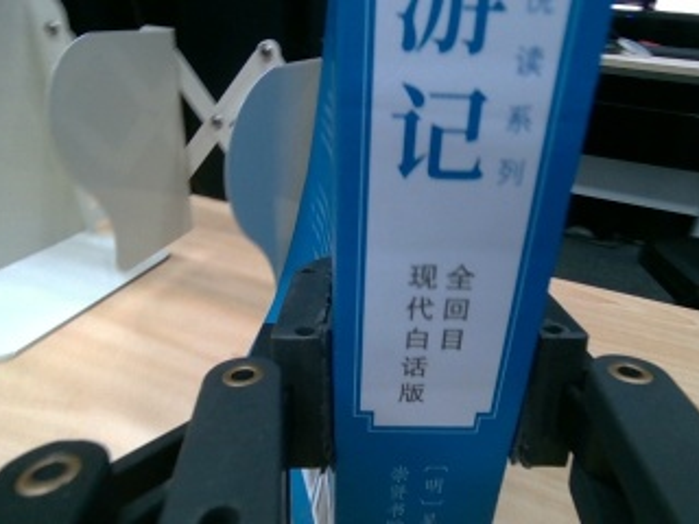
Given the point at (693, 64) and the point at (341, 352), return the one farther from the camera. The point at (693, 64).
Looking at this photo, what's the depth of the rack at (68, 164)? Approximately 24 cm.
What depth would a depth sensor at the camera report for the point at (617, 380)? Approximately 7 cm.
